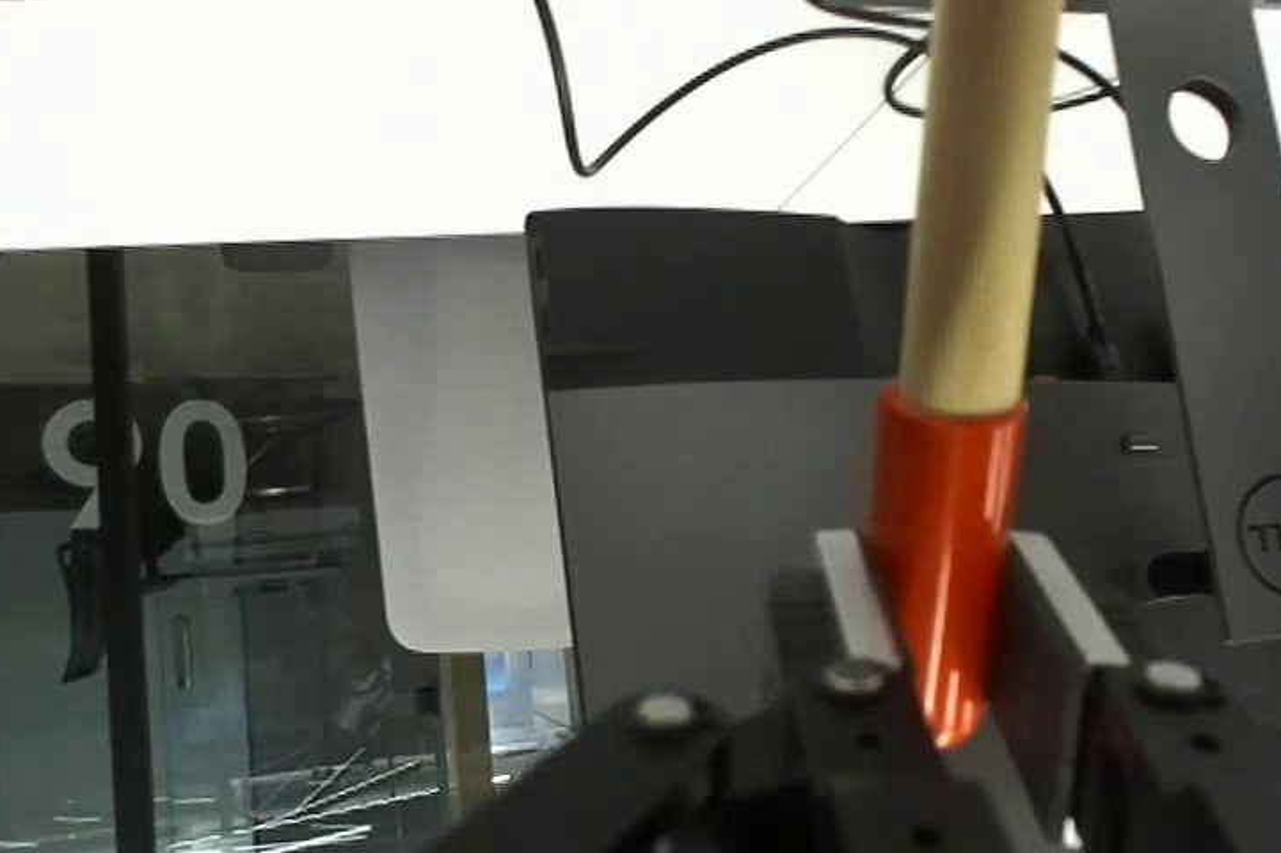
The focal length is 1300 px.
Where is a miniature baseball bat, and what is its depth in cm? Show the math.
Location: (992, 98)
Opposite edges: (911, 277), (1033, 292)
Size in pixels = √((1033 - 911)² + (292 - 277)²) = 123 px
Actual size ≈ 1.4 cm
Depth = focal length · actual size / size in pixels = 1300 · 1.4 / 123 = 14.8 cm
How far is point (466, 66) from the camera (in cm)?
77.3
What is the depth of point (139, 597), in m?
2.34
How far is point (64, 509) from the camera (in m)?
4.61
